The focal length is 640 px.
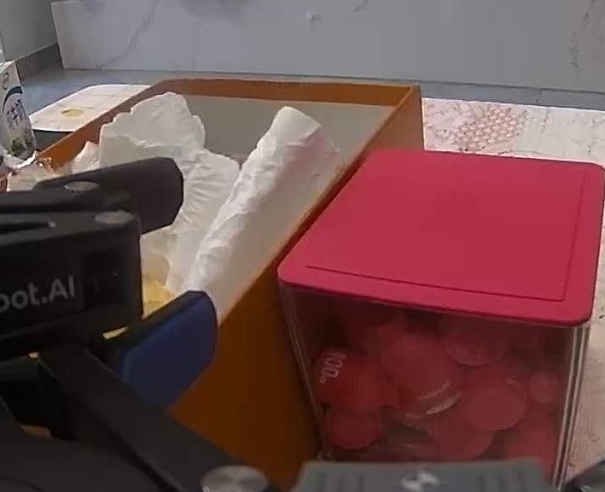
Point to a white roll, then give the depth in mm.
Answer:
(264, 203), 282 mm

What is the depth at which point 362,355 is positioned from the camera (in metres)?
0.264

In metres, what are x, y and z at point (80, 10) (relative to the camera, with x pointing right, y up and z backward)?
(-0.996, 0.962, -2.518)

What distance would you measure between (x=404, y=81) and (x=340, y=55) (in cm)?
23.8

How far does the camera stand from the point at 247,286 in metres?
0.248

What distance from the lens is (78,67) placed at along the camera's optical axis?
8.824 ft

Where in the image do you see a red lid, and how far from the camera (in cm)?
[461, 229], 26.1 cm

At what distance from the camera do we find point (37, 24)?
272.3 centimetres

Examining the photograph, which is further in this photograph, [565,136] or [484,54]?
[484,54]

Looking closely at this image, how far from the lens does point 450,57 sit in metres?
1.842

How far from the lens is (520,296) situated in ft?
0.716

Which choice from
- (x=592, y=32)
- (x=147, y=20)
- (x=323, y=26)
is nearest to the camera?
(x=592, y=32)

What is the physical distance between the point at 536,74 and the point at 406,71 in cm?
41.5

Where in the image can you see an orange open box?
(299,92)

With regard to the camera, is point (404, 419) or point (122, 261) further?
point (404, 419)

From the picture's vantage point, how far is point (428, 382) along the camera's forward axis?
0.804 ft

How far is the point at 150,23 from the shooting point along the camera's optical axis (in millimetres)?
2352

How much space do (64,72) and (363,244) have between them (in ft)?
9.237

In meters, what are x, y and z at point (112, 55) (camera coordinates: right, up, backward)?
(-0.831, 0.767, -2.550)

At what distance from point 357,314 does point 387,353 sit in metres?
0.020
